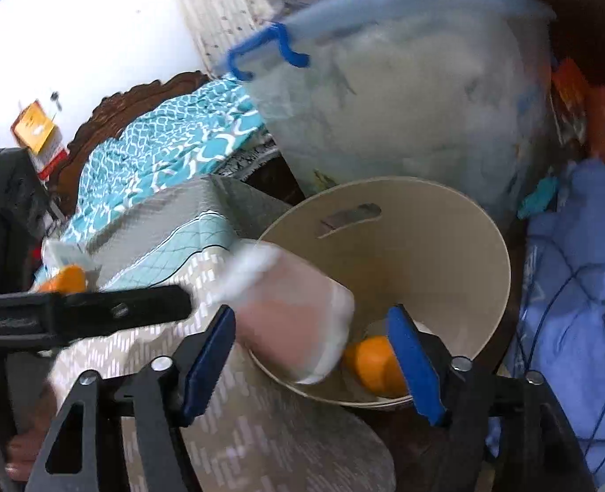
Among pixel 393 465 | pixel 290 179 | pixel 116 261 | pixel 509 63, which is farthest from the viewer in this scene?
pixel 290 179

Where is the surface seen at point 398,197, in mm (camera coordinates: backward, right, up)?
(-252, 93, 48)

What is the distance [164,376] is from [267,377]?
9.5 cm

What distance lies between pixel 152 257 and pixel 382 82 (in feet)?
1.02

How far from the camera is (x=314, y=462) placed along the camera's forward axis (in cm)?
12.7

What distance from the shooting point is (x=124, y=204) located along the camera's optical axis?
1.756ft

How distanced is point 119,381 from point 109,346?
197mm

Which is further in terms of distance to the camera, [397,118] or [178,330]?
[397,118]

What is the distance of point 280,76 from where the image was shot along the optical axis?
292 millimetres

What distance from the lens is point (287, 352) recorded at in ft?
0.52

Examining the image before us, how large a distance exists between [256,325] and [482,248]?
175 millimetres

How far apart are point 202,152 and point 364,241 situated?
1.425ft

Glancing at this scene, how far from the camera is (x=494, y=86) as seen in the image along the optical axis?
0.15m

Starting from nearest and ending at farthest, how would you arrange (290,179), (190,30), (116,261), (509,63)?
1. (509,63)
2. (116,261)
3. (290,179)
4. (190,30)

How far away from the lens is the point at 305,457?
12.4 cm

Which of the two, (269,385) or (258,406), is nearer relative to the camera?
(258,406)

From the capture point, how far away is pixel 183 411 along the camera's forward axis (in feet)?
0.20

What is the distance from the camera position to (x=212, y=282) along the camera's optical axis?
206 mm

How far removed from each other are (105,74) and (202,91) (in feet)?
3.10

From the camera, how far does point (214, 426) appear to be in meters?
0.12

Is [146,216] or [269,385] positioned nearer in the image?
[269,385]

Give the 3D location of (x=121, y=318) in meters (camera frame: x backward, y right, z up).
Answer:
(-0.113, -0.093, -0.037)

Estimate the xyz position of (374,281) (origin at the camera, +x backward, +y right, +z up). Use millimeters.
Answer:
(-304, 82, -41)
